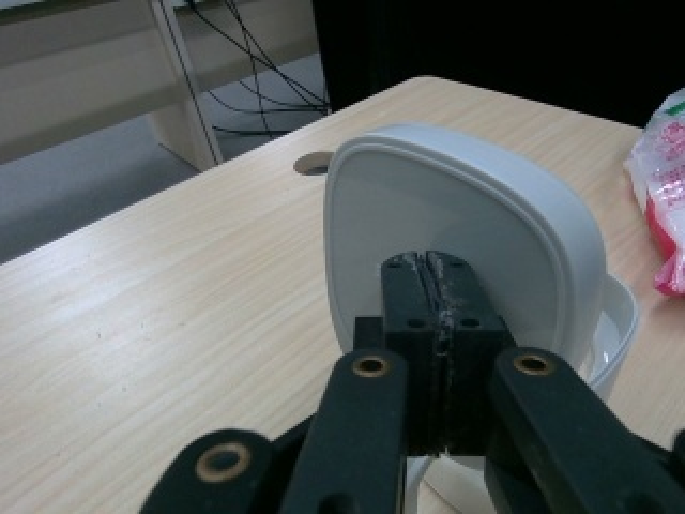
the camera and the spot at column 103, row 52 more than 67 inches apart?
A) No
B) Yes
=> A)
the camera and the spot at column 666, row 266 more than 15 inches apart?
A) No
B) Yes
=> A)
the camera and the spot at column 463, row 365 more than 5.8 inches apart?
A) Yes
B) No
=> B)
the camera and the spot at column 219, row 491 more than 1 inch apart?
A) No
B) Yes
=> B)
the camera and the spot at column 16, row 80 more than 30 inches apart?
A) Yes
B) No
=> A)
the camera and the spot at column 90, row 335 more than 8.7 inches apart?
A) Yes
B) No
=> A)
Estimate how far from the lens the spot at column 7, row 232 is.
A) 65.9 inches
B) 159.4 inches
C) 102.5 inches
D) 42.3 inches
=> A)
